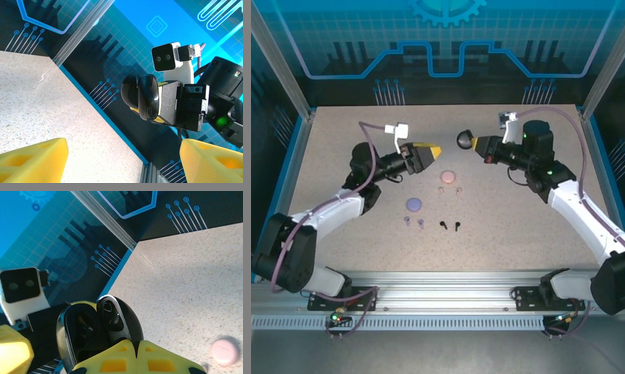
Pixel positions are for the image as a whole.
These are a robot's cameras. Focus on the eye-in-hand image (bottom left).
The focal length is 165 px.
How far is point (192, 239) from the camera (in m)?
0.582
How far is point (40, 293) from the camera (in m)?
0.220
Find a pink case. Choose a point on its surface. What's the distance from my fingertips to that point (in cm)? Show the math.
Where the fingertips would meet: at (137, 349), depth ≈ 9.3 cm
Pink case: at (224, 351), depth ≈ 30.9 cm
Forward = object depth − fingertip depth = 30.9 − 9.3 = 21.6 cm
Right of the fingertips ≈ 17.0 cm
Down from the fingertips ≈ 8.5 cm
Total distance = √(forward² + right² + down²) = √(21.6² + 17.0² + 8.5²) = 28.8 cm
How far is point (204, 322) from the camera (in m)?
0.388
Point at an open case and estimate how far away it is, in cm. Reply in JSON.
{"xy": [100, 324], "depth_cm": 9.7}
